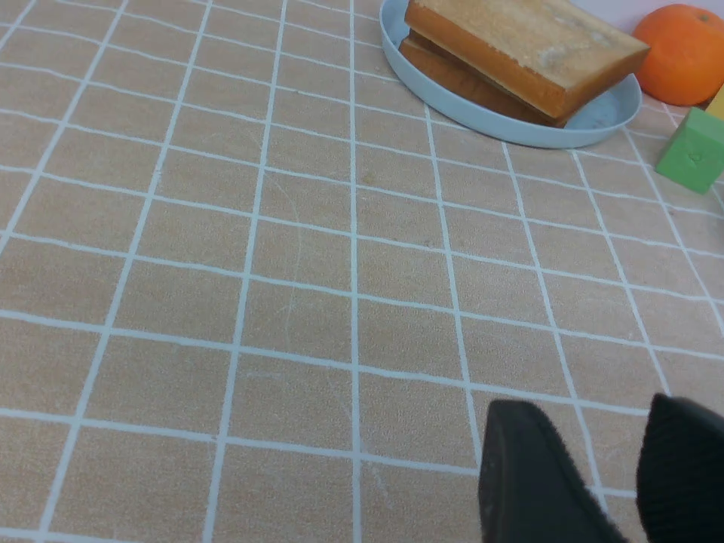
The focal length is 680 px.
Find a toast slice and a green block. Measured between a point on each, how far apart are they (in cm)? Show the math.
Toast slice: at (444, 69), depth ≈ 43.8 cm
Green block: at (699, 151), depth ≈ 43.1 cm
Gap across the image ≈ 16.8 cm
Depth gap = 43.8 - 43.1 = 0.7 cm
Straight-line distance = sqrt(gap across the image^2 + depth gap^2) = sqrt(16.8^2 + 0.7^2) = 16.8 cm
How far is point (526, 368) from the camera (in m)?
0.304
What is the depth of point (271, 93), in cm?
42.3
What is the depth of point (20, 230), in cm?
28.7
